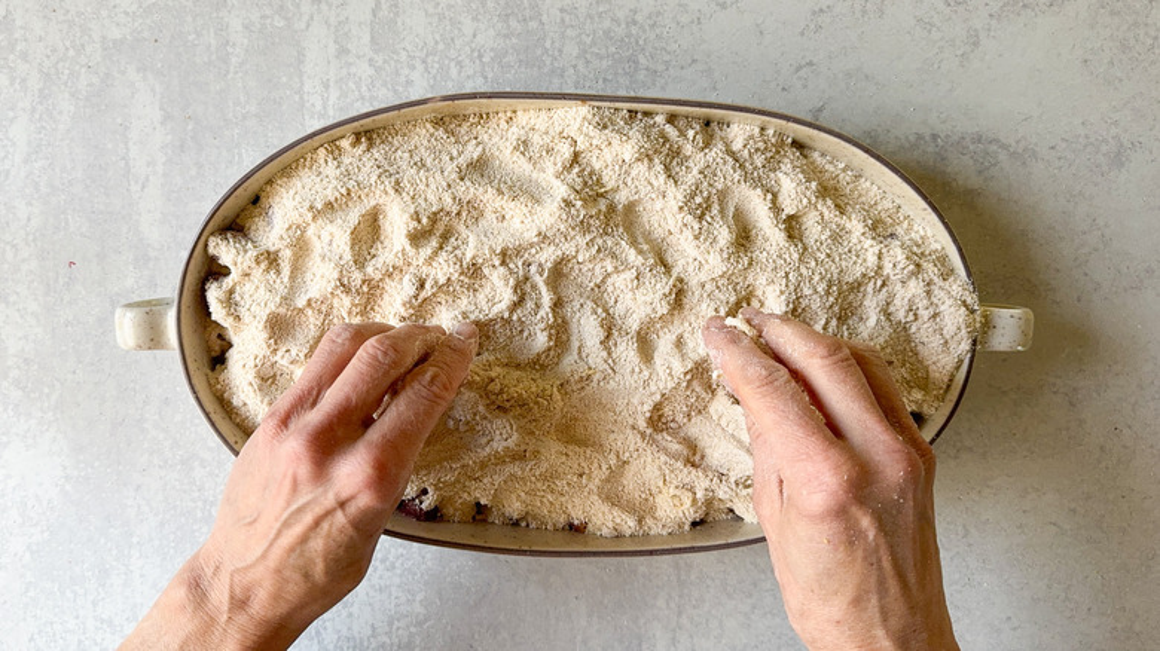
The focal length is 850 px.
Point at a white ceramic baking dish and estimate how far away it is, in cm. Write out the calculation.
Position in the image: (510, 538)
Endpoints: (116, 323), (1031, 315)
Span in pixels = sqrt((1031 - 116)**2 + (323 - 315)**2) = 915 px
Actual span ~ 42.0 cm
Distance from the camera = focal length * actual span / span in pixels = 850 * 42.0 / 915 = 39.0 cm
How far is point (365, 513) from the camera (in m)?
0.338
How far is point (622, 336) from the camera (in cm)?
38.5
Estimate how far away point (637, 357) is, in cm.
38.4
